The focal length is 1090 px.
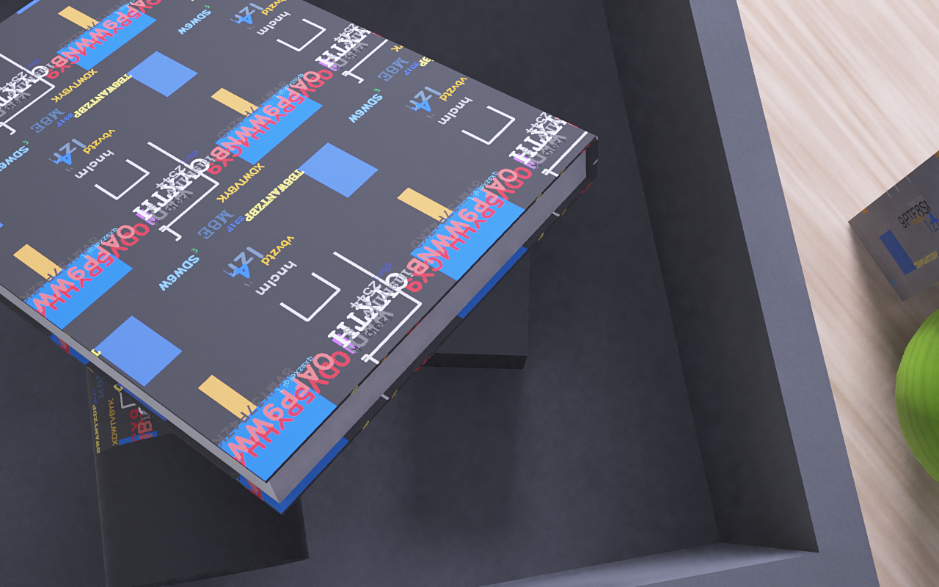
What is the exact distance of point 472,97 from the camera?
0.29 metres

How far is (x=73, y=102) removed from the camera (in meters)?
0.30

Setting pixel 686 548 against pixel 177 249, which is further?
pixel 686 548

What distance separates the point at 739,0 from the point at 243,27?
22.4cm

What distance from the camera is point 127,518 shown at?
31.0 cm

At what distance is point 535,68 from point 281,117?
17.1cm

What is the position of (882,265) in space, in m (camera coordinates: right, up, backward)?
(0.160, 0.011, -0.421)

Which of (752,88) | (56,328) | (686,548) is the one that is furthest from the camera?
(686,548)

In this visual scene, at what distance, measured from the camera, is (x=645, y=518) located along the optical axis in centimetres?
40.3

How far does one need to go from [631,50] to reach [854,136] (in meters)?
0.10

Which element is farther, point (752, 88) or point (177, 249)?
point (752, 88)

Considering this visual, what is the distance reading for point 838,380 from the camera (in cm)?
41.7

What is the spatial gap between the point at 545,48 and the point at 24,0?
0.21 meters

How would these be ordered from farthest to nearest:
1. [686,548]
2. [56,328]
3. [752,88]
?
[686,548] → [752,88] → [56,328]

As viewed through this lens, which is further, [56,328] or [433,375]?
[433,375]

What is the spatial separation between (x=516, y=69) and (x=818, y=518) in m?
0.22

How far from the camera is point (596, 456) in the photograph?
1.339 ft

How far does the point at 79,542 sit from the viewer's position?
0.40 meters

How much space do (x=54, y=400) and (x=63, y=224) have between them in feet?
0.52

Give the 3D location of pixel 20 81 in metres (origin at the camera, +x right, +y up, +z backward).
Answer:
(-0.128, 0.060, -0.311)

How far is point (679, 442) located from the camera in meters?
0.41

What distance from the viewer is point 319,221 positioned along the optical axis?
0.27m

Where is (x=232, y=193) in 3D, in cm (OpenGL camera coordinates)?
(-6.0, 2.5, -27.7)
